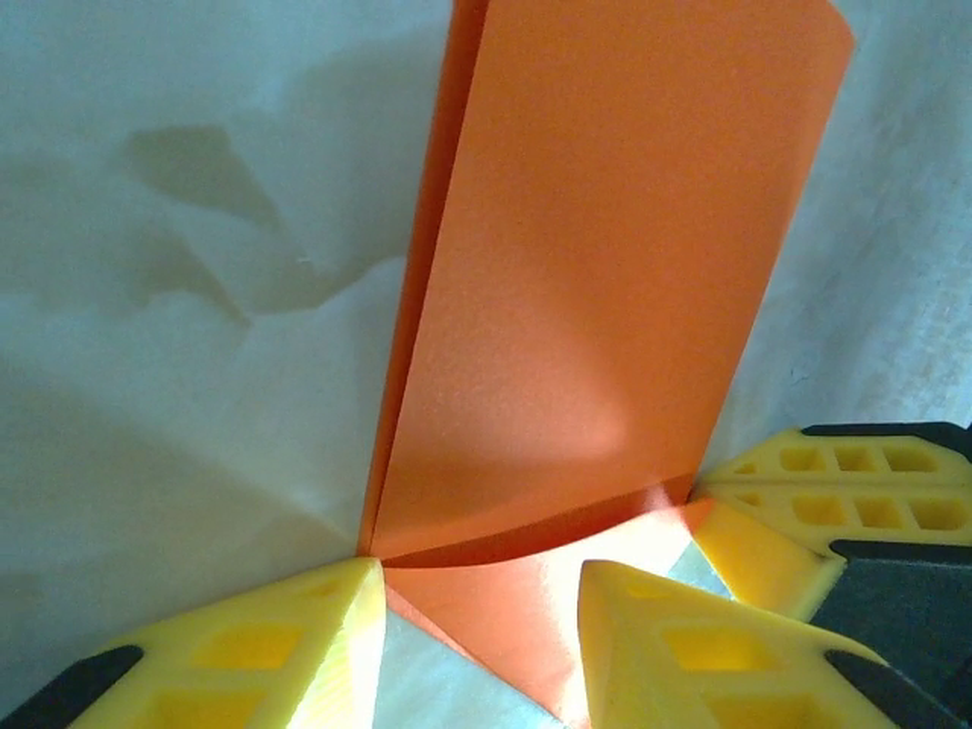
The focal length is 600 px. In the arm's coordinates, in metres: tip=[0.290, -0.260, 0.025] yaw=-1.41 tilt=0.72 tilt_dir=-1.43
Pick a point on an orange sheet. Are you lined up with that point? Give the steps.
Orange sheet: at (618, 163)
Where the gripper would land if lowered vertically: (439, 550)
Error right in the picture ~ 0.035 m
Error up in the picture ~ 0.059 m
Picture right, in the arm's axes = (cos(yaw), sin(yaw)) = (cos(-1.41), sin(-1.41)) = (0.160, -0.987)
Picture up, in the arm's axes = (-sin(yaw), cos(yaw)) = (0.987, 0.160)
Move = error right * picture right + error up * picture up = 0.035 * (0.160, -0.987) + 0.059 * (0.987, 0.160) = (0.064, -0.025) m
Target = tip + move = (0.290, -0.260) + (0.064, -0.025) = (0.354, -0.285) m
Length of the move = sqrt(0.064**2 + (-0.025)**2) = 0.069 m
Lined up (within 0.02 m)? 0.069 >= 0.02, so no
